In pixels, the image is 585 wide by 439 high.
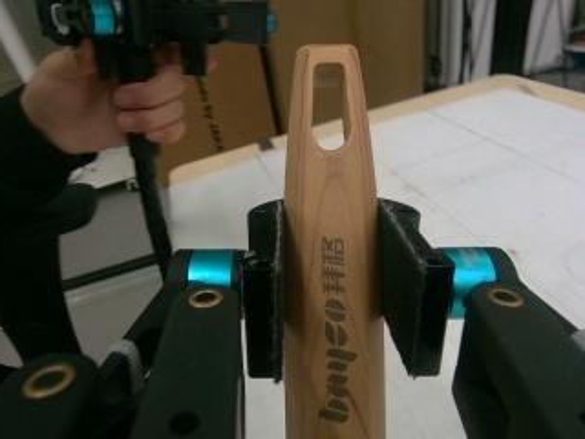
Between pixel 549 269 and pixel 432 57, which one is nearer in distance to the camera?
pixel 549 269

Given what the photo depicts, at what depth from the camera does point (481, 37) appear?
4.176 ft

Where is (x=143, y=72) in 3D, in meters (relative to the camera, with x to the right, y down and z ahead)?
(-0.107, -0.105, 0.282)

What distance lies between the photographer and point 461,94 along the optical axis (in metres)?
0.63

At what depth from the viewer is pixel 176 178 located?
0.53 m

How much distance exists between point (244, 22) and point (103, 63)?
9.5 cm

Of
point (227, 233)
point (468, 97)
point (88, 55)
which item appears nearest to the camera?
point (88, 55)

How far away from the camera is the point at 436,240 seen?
0.33 meters

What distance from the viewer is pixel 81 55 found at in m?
0.26

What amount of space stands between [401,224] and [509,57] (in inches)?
58.99

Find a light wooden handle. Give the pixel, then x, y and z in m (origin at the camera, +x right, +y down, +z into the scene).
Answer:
(331,183), at (0.008, -0.007, 0.083)

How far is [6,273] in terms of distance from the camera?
400 millimetres

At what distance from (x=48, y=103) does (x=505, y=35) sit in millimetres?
1395

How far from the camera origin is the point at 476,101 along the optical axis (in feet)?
1.87

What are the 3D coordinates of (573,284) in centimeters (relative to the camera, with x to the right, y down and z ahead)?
(19.0, 4.4, 27.0)

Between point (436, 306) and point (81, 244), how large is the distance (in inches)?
68.86

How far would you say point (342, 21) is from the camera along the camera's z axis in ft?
5.76
